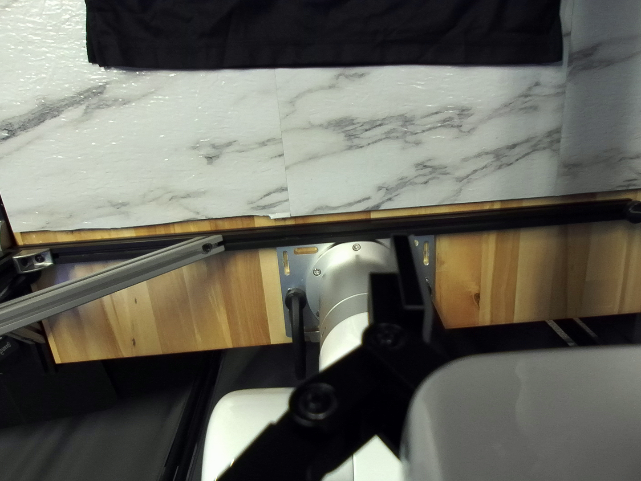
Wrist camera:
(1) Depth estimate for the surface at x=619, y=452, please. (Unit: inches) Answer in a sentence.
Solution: It's 2.4 in away.
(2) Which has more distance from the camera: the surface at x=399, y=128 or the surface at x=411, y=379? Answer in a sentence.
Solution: The surface at x=399, y=128 is the more distant one.
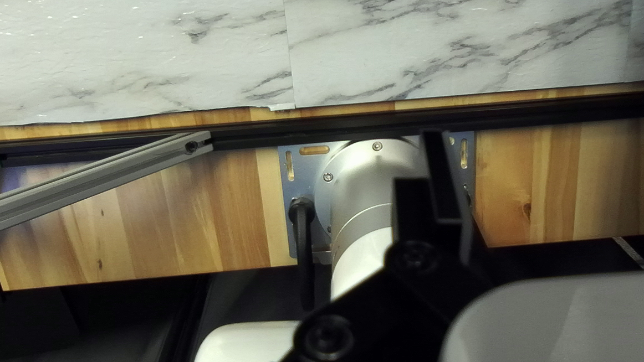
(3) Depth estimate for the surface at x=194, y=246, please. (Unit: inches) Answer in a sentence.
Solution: It's 23.7 in away.
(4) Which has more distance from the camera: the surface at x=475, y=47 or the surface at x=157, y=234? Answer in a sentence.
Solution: The surface at x=157, y=234 is the more distant one.
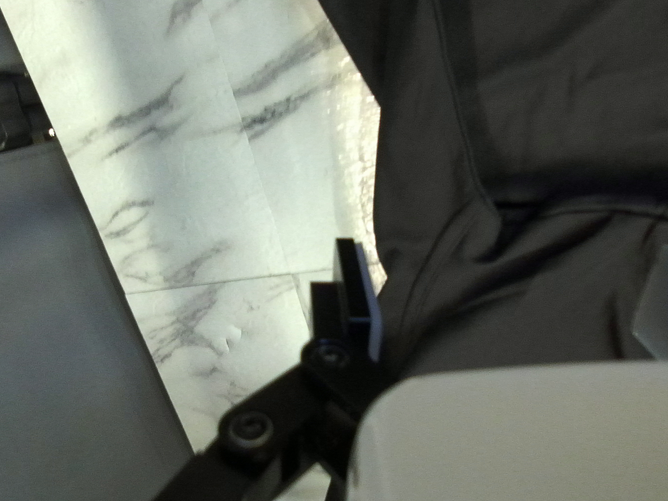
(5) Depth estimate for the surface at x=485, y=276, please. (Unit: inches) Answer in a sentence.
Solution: It's 10.5 in away.
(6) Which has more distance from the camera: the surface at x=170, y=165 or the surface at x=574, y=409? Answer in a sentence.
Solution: The surface at x=170, y=165 is the more distant one.
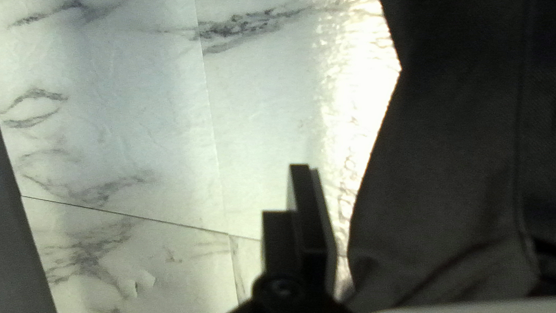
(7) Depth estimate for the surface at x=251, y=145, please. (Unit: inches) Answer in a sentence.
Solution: It's 9.5 in away.
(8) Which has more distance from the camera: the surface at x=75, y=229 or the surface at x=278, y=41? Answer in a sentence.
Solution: The surface at x=75, y=229 is the more distant one.
